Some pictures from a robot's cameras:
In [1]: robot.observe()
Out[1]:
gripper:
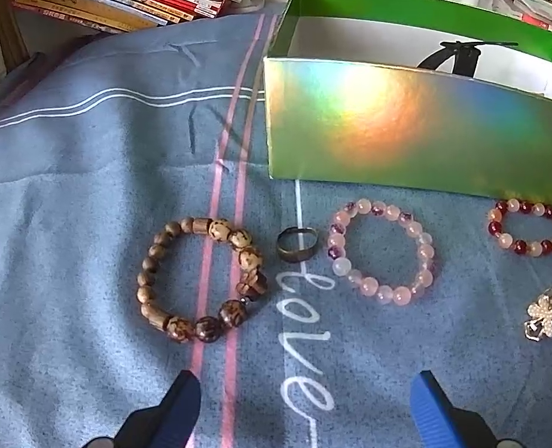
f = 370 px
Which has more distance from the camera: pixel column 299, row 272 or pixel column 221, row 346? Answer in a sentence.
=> As for pixel column 221, row 346 and pixel column 299, row 272, the farther away is pixel column 299, row 272.
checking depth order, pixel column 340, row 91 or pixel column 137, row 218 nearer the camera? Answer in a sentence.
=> Between pixel column 340, row 91 and pixel column 137, row 218, the one closer to the camera is pixel column 340, row 91.
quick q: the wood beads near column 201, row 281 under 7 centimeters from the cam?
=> no
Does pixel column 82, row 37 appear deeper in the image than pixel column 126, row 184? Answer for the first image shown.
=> yes
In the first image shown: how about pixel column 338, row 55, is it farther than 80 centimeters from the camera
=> no
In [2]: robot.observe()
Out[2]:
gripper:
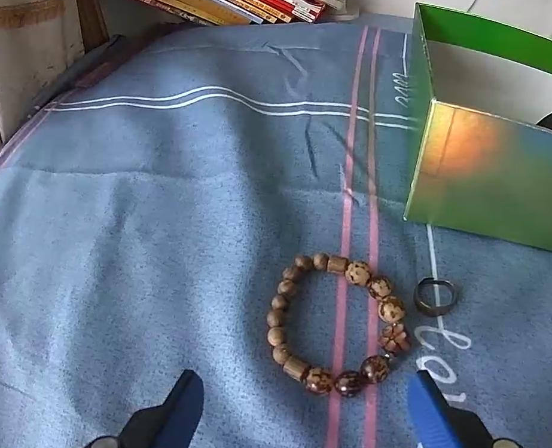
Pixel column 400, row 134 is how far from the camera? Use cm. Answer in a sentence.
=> Along the camera's viewing axis, pixel column 400, row 134 is 24.4 centimeters out.
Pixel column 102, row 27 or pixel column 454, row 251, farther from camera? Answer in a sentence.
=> Comparing how far pixel column 102, row 27 and pixel column 454, row 251 are from the camera, the farther is pixel column 102, row 27.
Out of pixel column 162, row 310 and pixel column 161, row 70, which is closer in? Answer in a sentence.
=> Between pixel column 162, row 310 and pixel column 161, row 70, the one closer to the camera is pixel column 162, row 310.
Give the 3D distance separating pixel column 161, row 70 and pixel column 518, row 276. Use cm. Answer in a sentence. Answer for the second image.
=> Pixel column 161, row 70 and pixel column 518, row 276 are 36.9 centimeters apart.
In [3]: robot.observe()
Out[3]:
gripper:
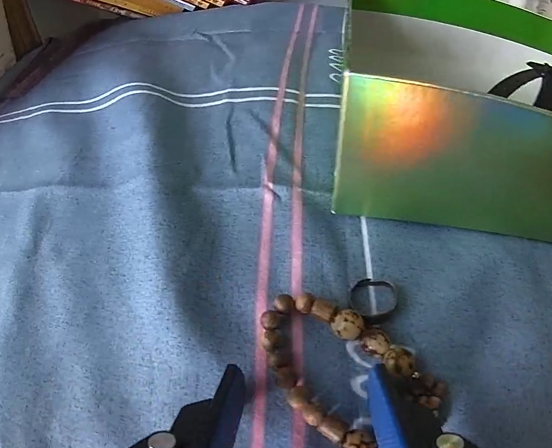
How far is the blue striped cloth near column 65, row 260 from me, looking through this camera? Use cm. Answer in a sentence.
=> Relative to the camera, the blue striped cloth near column 65, row 260 sits at a depth of 16.7 centimeters.
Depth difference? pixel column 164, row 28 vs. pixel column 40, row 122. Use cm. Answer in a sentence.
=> The distance from the camera to pixel column 164, row 28 exceeds that to pixel column 40, row 122 by 9.3 centimeters.
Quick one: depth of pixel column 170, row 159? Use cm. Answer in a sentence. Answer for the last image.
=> From the lens, pixel column 170, row 159 is about 20.2 centimeters away.
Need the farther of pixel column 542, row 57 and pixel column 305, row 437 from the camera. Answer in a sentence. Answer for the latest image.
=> Between pixel column 542, row 57 and pixel column 305, row 437, the more distant from the lens is pixel column 542, row 57.
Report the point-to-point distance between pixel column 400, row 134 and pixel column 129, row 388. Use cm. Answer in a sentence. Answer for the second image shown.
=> distance from pixel column 400, row 134 to pixel column 129, row 388 is roughly 22.8 centimeters
